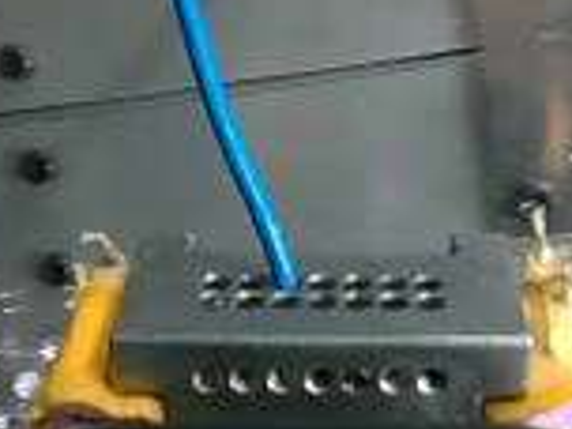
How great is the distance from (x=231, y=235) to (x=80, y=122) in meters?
0.054

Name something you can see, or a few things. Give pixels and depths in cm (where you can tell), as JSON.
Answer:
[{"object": "thin blue cable", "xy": [201, 20]}, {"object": "grey rectangular connector", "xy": [321, 325], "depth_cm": 11.5}, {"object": "taut cable", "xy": [208, 77]}]

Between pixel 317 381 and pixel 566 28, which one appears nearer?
pixel 317 381

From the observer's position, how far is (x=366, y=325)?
0.377 ft

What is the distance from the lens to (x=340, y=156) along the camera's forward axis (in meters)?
0.311

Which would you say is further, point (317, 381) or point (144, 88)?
point (144, 88)

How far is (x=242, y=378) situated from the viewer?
11.6 centimetres

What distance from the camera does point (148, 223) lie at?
0.327 m

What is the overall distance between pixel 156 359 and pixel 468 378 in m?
0.032

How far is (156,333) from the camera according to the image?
116mm

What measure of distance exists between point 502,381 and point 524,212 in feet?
0.631

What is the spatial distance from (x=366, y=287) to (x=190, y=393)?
22 millimetres

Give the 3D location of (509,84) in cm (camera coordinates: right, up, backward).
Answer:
(5.9, 3.4, -29.5)

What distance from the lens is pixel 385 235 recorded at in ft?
1.025

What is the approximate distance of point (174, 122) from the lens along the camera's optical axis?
31.9 cm

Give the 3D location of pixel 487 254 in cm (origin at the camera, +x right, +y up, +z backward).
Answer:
(2.3, -0.4, -12.7)

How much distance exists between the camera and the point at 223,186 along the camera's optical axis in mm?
320

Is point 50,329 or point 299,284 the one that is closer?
point 299,284
